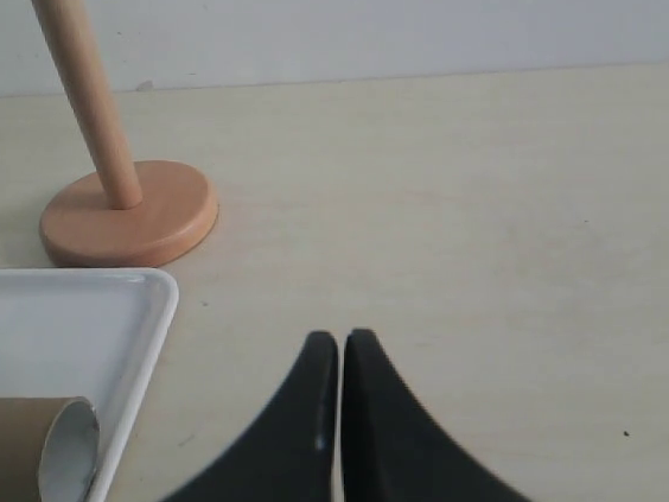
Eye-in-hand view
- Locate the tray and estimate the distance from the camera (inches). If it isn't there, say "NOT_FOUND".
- x=64, y=324, 14.8 in
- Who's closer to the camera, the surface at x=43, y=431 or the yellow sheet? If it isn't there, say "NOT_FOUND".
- NOT_FOUND
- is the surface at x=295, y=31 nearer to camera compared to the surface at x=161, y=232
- no
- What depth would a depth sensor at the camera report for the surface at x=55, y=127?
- That's 23.8 in.
